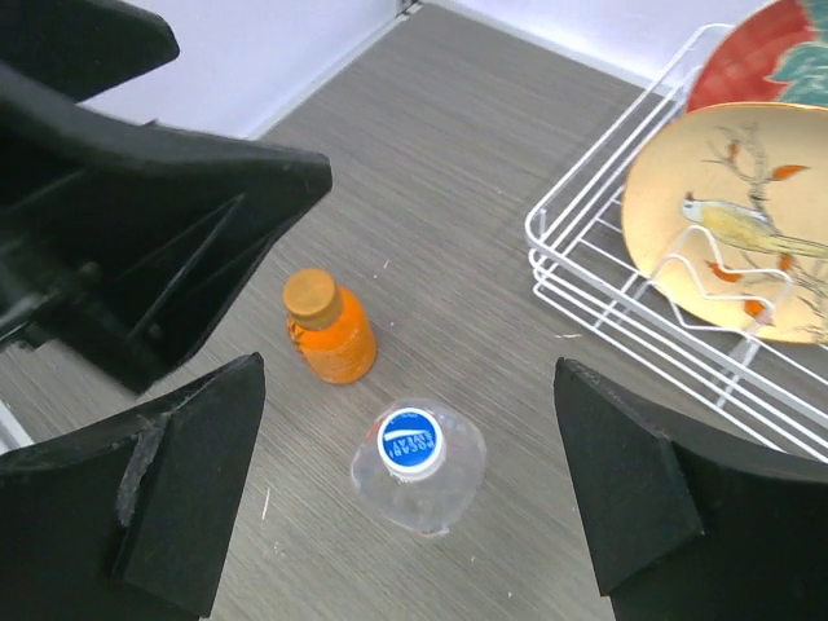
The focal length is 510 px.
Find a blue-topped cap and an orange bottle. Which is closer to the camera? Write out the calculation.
Blue-topped cap: at (409, 439), depth ~ 22.5 cm
Orange bottle: at (329, 326), depth ~ 37.1 cm
Comparison: 22.5 < 37.1
Closer to the camera: blue-topped cap
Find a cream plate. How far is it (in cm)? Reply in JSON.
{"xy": [734, 168], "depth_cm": 34.9}
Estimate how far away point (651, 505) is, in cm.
8.8
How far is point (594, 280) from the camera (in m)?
0.343
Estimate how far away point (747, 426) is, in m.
0.398
